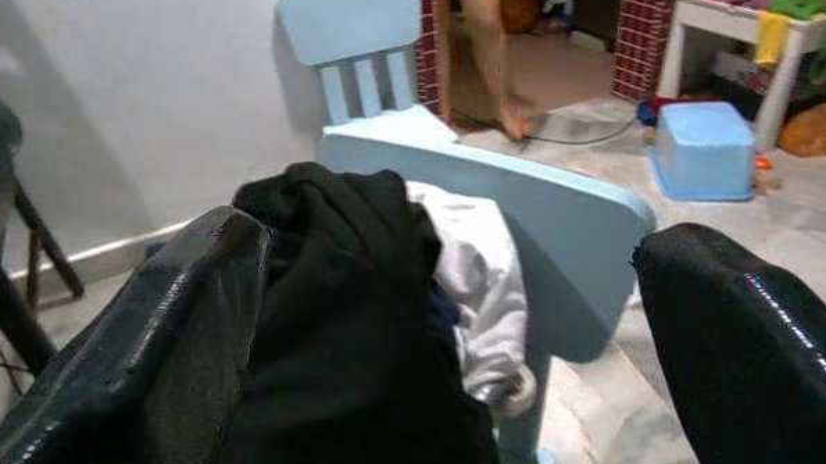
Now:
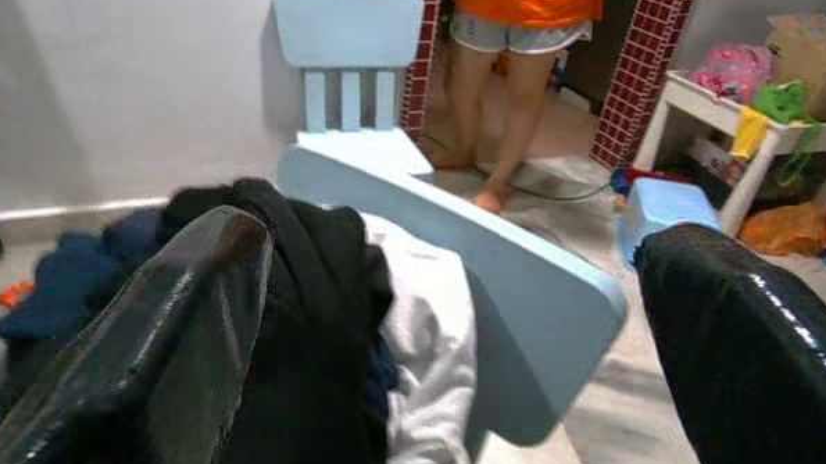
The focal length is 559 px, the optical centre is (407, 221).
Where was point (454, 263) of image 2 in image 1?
[490, 207]
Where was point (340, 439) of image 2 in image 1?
[417, 352]
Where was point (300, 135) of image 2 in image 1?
[326, 129]
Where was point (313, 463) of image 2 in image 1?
[399, 373]
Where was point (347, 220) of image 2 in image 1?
[390, 180]
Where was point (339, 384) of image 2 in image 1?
[408, 309]
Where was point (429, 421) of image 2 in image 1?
[491, 342]
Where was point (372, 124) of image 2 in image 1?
[392, 105]
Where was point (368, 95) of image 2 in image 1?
[383, 78]
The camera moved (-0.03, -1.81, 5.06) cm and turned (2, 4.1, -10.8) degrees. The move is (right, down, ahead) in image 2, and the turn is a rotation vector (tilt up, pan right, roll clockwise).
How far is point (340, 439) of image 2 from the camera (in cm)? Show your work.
Match in image 1: (417, 352)
Lens distortion: small
Corrected for the turn = (417, 352) rotated by (-2, -4.1, 10.8) degrees = (350, 369)
Parallax in y = 369 − 439 = -70 px
Pixels from centre = 369 − 221 = 148 px
Depth = (focal length × move down − pixels from centre × move ahead) ÷ parallax = (559 × (-1.81) − 148 × 5.06) ÷ (-70) = (-1011.79 − 748.88) ÷ (-70) = -1760.67 ÷ (-70) = 25.2 cm
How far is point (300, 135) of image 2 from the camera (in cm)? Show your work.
Match in image 1: (326, 129)
Lens distortion: small
Corrected for the turn = (326, 129) rotated by (-2, -4.1, 10.8) degrees = (303, 130)
Parallax in y = 130 − 135 = -5 px, too small to triangulate
Depth by eye ≈ 143.5 cm
